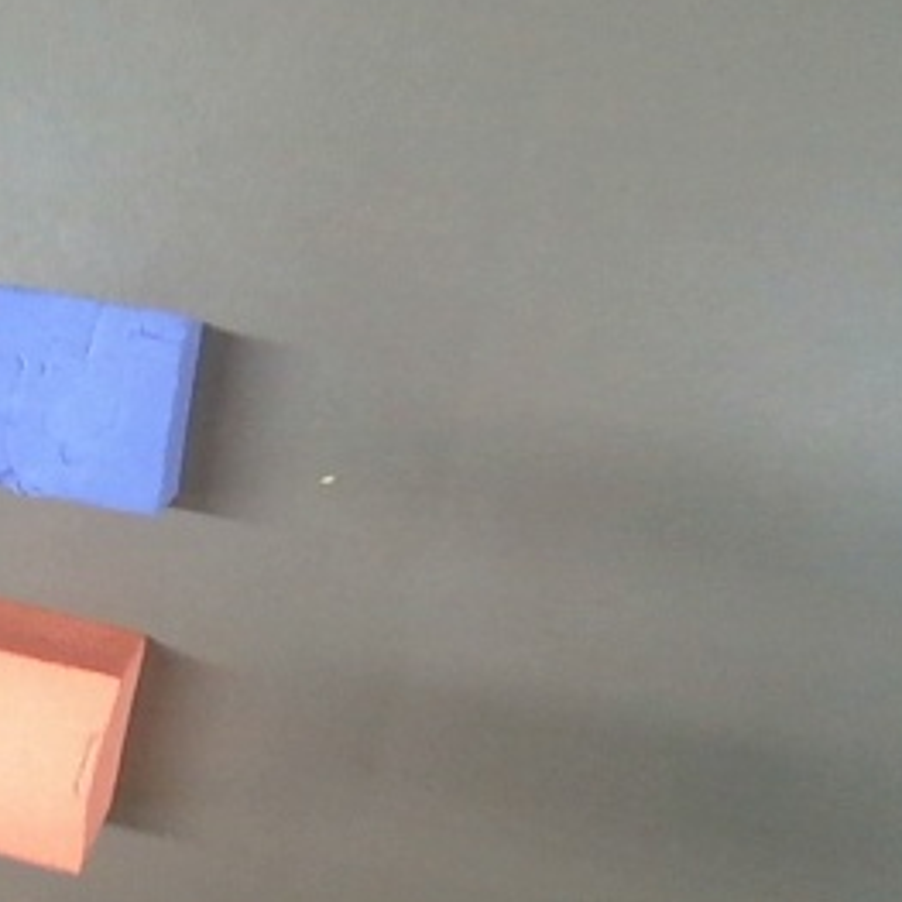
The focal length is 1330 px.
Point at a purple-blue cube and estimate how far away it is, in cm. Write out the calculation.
Location: (80, 385)
Endpoints: (62, 498), (92, 298)
Size in the image = √((92 − 62)² + (498 − 298)²) = 202 px
Physical size ≈ 5.9 cm
Depth = focal length × physical size ÷ size in the image = 1330 × 5.9 ÷ 202 = 38.8 cm
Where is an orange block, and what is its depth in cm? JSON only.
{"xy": [29, 687], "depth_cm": 39.3}
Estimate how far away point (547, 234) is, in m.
0.428
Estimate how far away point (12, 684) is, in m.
0.392
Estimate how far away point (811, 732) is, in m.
0.449
